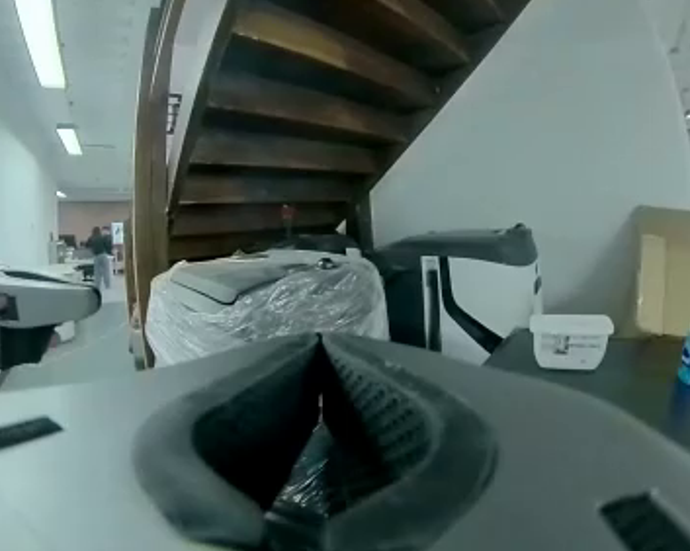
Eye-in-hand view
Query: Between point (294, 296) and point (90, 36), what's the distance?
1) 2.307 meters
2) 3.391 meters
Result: 1)
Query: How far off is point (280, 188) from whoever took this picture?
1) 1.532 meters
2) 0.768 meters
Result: 1)
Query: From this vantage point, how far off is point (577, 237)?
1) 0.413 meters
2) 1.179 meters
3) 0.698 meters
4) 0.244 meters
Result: 2)
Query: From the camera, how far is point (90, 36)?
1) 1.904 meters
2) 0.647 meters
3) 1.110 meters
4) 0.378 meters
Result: 3)
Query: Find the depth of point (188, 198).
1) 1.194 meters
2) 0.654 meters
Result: 1)
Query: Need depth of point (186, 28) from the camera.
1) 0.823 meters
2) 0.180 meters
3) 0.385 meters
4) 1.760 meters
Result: 1)
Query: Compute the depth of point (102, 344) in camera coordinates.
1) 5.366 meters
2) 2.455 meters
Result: 2)
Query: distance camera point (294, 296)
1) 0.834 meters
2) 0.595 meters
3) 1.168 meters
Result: 2)
